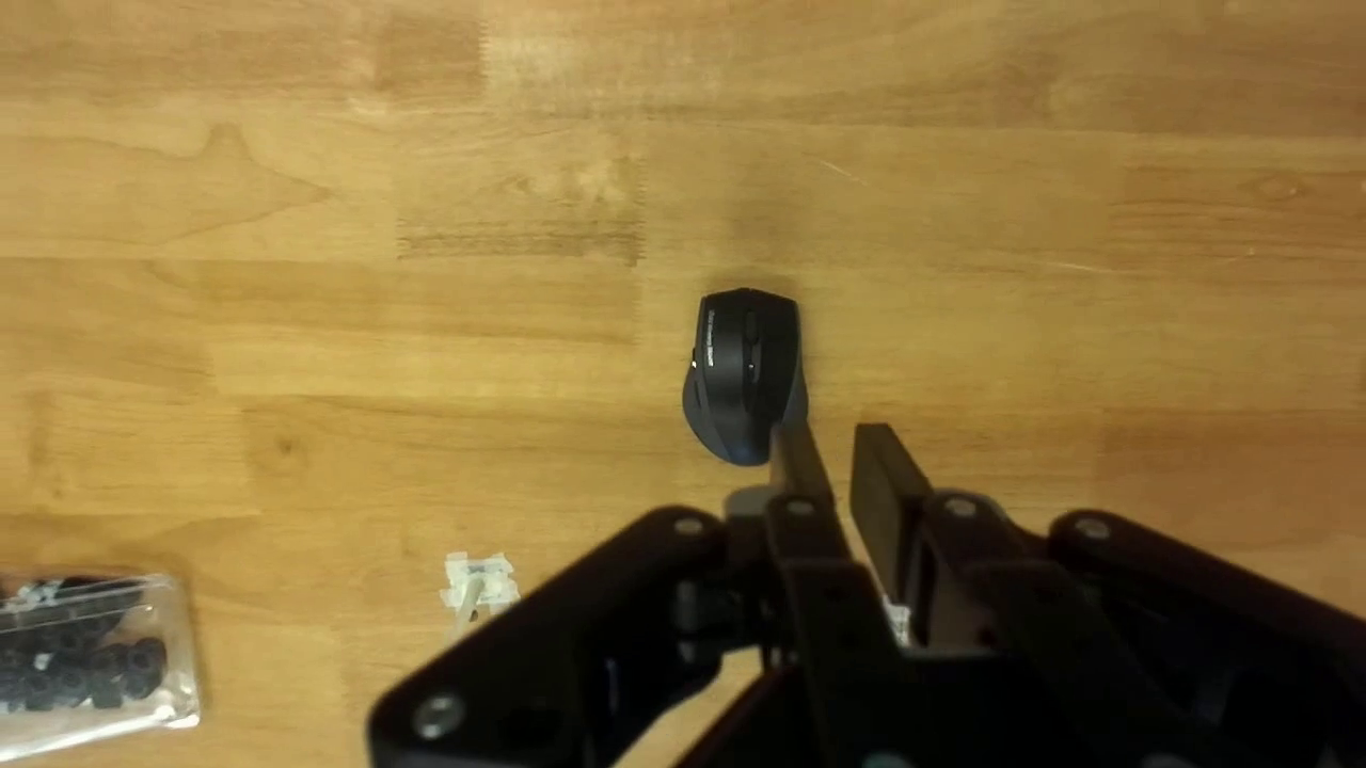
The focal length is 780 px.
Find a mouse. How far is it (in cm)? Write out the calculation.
Position in the image: (747, 382)
Edge pixels: (744, 288), (744, 465)
Size in the image = 465 − 288 = 177 px
Actual size ≈ 10.2 cm
Depth = focal length × actual size / size in the image = 780 × 10.2 / 177 = 44.9 cm
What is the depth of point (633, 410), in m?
0.463
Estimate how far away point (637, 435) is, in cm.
46.7
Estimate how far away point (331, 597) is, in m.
0.497
